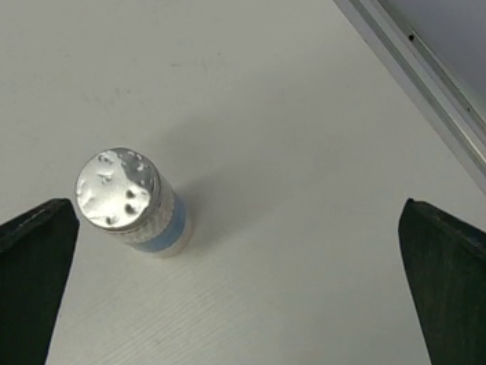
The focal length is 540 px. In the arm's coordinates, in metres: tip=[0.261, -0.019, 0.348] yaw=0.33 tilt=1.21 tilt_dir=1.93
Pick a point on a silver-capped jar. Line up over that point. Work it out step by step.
Silver-capped jar: pixel (123, 196)
Where the gripper would land: (274, 295)
Offset right in the image ~ -0.095 m
Offset up in the image ~ 0.055 m
Image right, in the arm's axes = (cos(yaw), sin(yaw)) = (cos(0.33), sin(0.33)) = (0.946, 0.324)
Image up, in the arm's axes = (-sin(yaw), cos(yaw)) = (-0.324, 0.946)
Move = offset right * image right + offset up * image up = -0.095 * (0.946, 0.324) + 0.055 * (-0.324, 0.946) = (-0.108, 0.021) m
Goal = tip + move = (0.261, -0.019) + (-0.108, 0.021) = (0.153, 0.002) m
Distance to move = sqrt((-0.108)**2 + 0.021**2) = 0.110 m
Lined up before moving (within 0.02 m)? 0.110 >= 0.02, so no
